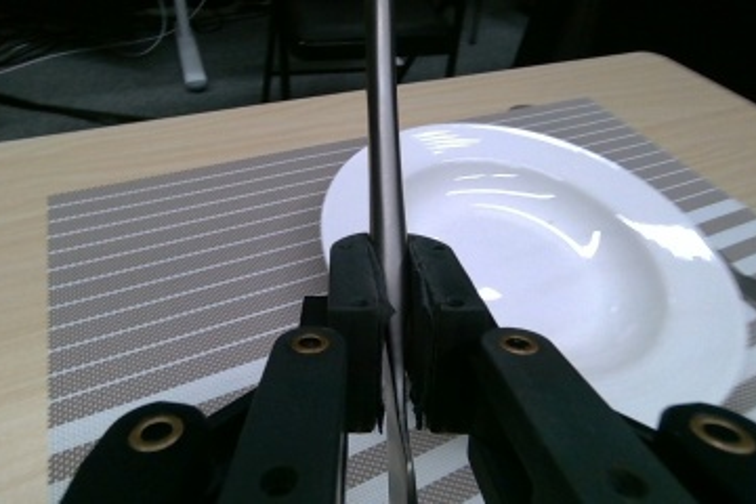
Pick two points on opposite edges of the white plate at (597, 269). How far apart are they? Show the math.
Actual span ≈ 20.7 cm
Edge pixels: (406, 131), (737, 375)
Span in pixels = √((737 - 406)² + (375 - 131)²) = 411 px
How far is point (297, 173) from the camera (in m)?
0.308
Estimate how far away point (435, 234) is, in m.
0.269
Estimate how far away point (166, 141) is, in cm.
31.9
